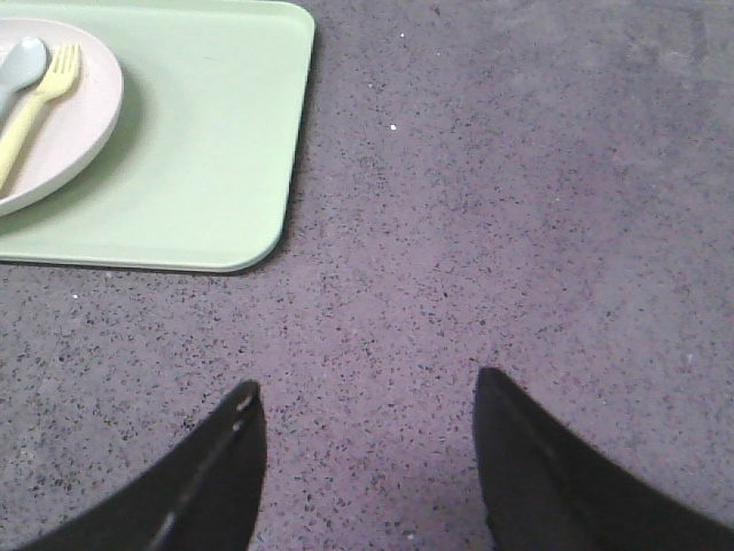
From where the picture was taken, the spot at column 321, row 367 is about 30.7 cm away.
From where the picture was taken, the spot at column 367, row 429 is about 28.8 cm away.
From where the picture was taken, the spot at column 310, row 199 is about 37.4 cm away.
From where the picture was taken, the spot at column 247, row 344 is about 31.4 cm away.
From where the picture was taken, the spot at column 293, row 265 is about 34.4 cm away.
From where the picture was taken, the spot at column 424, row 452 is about 28.2 cm away.
